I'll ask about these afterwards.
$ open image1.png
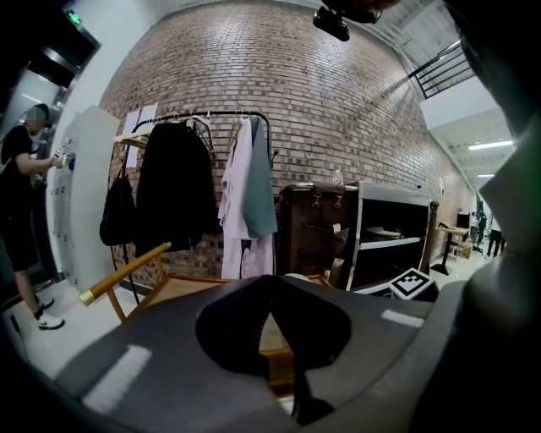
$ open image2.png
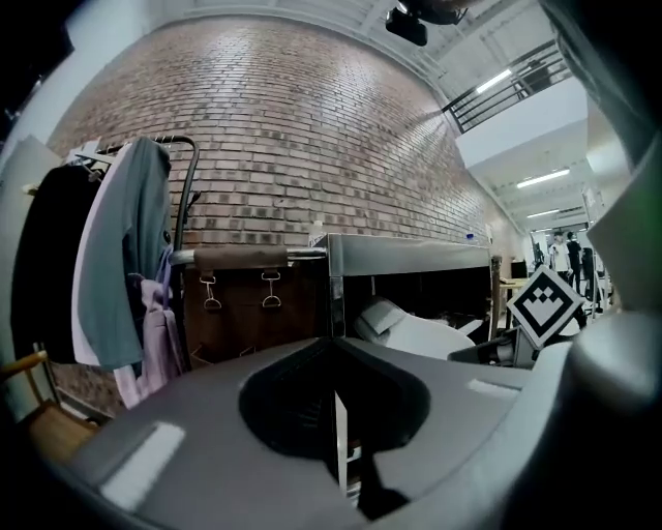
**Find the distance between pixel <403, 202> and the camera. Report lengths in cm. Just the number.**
103.2

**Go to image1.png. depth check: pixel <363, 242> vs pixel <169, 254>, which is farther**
pixel <169, 254>

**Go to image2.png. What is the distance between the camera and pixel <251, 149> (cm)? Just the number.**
65.2

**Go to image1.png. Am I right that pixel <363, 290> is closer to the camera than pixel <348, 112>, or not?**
Yes.

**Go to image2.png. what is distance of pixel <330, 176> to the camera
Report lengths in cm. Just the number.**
81.4

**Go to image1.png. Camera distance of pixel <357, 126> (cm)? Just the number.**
95.8

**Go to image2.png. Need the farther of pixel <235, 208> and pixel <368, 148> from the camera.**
pixel <368, 148>

